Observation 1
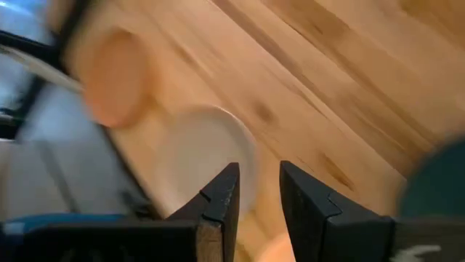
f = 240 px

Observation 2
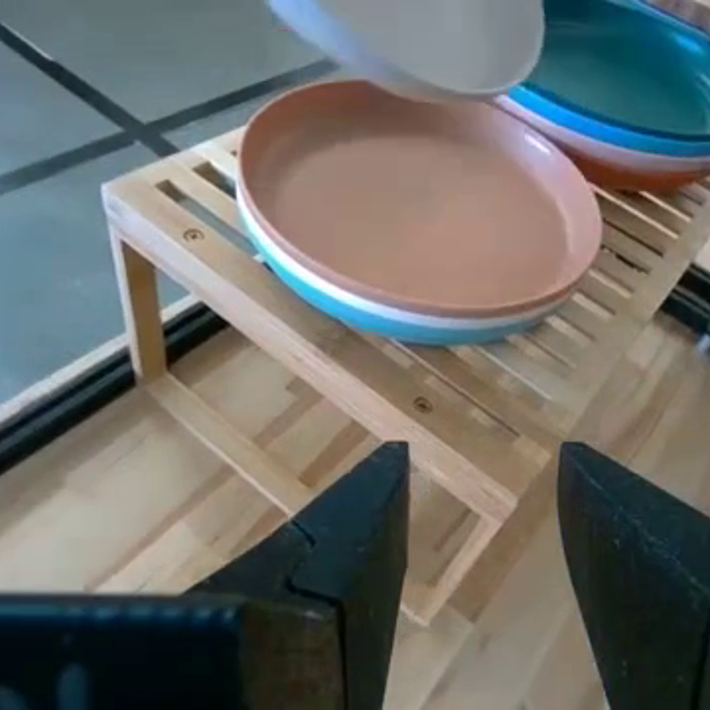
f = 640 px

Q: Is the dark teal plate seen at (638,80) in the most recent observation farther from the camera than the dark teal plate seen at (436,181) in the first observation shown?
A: Yes
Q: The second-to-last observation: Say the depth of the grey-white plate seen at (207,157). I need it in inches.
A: About 14.8 inches
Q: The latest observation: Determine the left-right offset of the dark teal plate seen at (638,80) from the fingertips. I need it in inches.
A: Right: 5.3 inches
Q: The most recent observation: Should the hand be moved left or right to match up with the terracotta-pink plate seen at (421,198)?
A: Left
